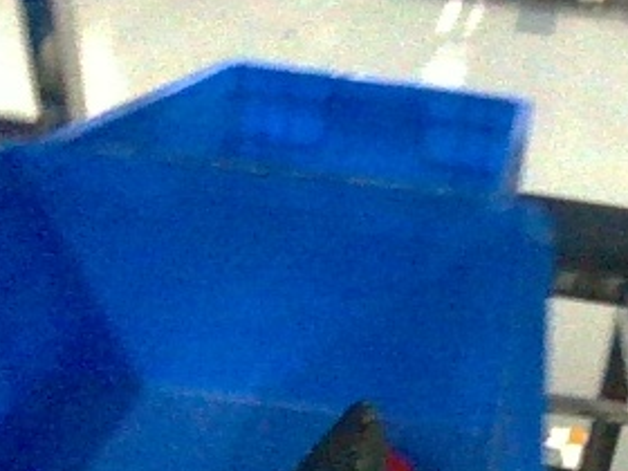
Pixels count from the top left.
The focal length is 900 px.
Given 4 centimetres, is pixel 348,447 nearer the camera than that?
[a] No
[b] Yes
[a] No
Compare the depth of pixel 467,164 and pixel 21,234. Which is farther?
[a] pixel 467,164
[b] pixel 21,234
[a] pixel 467,164
Please estimate how far pixel 436,160 lies from pixel 348,447.
[a] 137.3 centimetres
[b] 82.6 centimetres
[b] 82.6 centimetres
What distance separates pixel 7,194 from the camera?
[a] 28.6 centimetres
[b] 54.5 centimetres
[b] 54.5 centimetres
How far does the camera sit from pixel 436,160?
[a] 59.8 centimetres
[b] 90.1 centimetres
[b] 90.1 centimetres
Pixel 467,164 to pixel 7,194, how far?
[a] 358.6 centimetres
[b] 47.7 centimetres
[c] 183.0 centimetres
[d] 93.4 centimetres
[b] 47.7 centimetres
